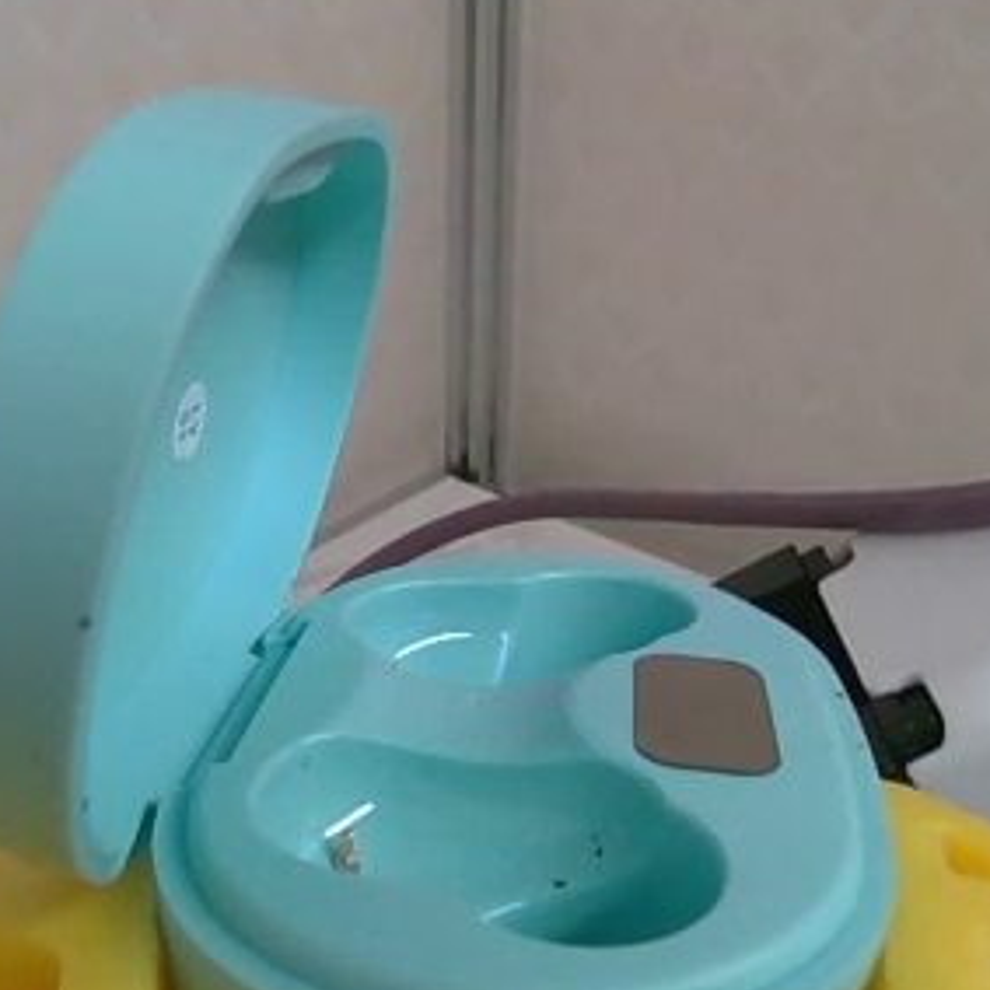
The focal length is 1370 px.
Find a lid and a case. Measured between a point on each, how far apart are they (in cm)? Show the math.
Lid: at (120, 543), depth ≈ 5.6 cm
Case: at (522, 946), depth ≈ 6.1 cm
Gap in the image plane ≈ 2.5 cm
Depth gap = 6.1 − 5.6 = 0.5 cm
Straight-line distance = √(gap in the image plane² + depth gap²) = √(2.5² + 0.5²) = 2.5 cm
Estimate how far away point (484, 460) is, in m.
1.01
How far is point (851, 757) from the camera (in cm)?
8.1
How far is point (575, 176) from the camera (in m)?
0.90
